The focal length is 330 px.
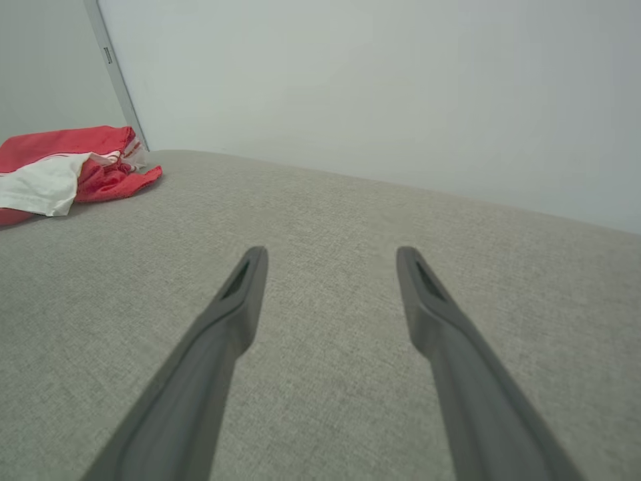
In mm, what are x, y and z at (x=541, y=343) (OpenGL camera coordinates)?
(119, -56, -171)

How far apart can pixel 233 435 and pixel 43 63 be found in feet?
3.066

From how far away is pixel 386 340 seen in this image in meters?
0.181

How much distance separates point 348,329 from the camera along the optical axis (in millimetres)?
189

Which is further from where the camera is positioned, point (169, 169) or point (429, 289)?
point (169, 169)

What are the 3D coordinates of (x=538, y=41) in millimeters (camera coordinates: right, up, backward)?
(253, 232, -360)

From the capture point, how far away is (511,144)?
42.6 cm

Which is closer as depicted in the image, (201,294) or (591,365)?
(591,365)

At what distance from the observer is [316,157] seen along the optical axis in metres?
0.619

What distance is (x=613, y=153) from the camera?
369 mm

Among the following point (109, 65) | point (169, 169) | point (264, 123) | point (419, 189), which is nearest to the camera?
point (419, 189)

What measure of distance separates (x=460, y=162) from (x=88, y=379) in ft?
1.598

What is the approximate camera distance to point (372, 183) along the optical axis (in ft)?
1.262

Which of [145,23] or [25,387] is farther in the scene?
[145,23]

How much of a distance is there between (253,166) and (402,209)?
0.245m

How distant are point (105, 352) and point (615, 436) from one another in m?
0.258

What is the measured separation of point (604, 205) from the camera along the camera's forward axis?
0.400 meters

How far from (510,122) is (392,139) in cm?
16.8

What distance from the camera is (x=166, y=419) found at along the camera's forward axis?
5.8 cm

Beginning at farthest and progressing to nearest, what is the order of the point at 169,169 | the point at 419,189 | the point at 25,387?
1. the point at 169,169
2. the point at 419,189
3. the point at 25,387

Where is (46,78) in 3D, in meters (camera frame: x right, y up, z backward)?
(-0.617, 0.365, -0.715)

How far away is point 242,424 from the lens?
0.150 m

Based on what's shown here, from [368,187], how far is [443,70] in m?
0.211
